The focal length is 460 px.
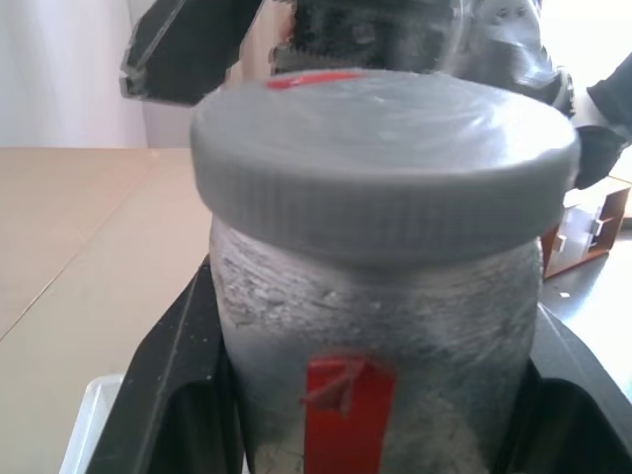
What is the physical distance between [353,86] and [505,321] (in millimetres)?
41

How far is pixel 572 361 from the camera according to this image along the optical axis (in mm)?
64

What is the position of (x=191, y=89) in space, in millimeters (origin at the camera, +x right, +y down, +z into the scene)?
(-32, -38, 116)

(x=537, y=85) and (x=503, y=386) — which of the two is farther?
(x=537, y=85)

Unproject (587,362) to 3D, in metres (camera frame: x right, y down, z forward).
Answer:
(0.038, 0.017, 0.064)

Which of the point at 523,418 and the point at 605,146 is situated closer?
the point at 523,418

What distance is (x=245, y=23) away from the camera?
135mm

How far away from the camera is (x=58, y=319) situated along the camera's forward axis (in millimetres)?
355

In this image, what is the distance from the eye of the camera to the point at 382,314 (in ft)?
0.188

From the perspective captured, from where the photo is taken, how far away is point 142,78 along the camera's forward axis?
0.311ft

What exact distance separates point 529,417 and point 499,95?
0.049 metres

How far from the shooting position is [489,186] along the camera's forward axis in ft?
0.179

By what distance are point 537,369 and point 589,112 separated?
1.071ft

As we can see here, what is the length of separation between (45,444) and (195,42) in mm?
251

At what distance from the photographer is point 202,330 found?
66mm

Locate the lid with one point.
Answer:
[382,163]

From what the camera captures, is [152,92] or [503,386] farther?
[152,92]

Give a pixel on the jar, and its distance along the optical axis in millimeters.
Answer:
[376, 328], 57 millimeters

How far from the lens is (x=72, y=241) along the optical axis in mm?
467
